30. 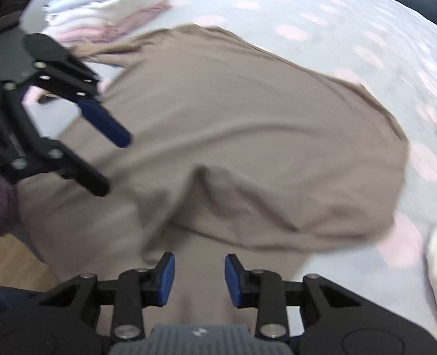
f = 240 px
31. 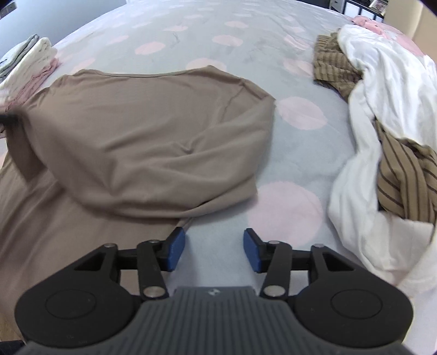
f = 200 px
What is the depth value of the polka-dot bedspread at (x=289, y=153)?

0.215m

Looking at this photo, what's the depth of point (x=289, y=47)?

0.367m

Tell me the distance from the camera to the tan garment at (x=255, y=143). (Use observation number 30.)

0.296m

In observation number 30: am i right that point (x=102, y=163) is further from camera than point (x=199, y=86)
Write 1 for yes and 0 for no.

0

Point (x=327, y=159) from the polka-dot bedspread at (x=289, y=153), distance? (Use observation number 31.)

0.046m

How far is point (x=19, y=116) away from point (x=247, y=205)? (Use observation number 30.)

0.213m

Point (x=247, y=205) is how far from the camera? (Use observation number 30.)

0.246m

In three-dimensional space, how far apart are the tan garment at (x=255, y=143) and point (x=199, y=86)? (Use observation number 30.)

0.132m

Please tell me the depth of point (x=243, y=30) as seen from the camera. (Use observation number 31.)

0.422m

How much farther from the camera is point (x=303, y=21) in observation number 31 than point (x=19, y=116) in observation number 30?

0.407m

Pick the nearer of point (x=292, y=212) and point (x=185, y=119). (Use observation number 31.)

point (x=292, y=212)

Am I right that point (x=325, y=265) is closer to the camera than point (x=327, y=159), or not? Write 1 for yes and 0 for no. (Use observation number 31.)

1

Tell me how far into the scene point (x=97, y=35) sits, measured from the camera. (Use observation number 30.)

0.454m

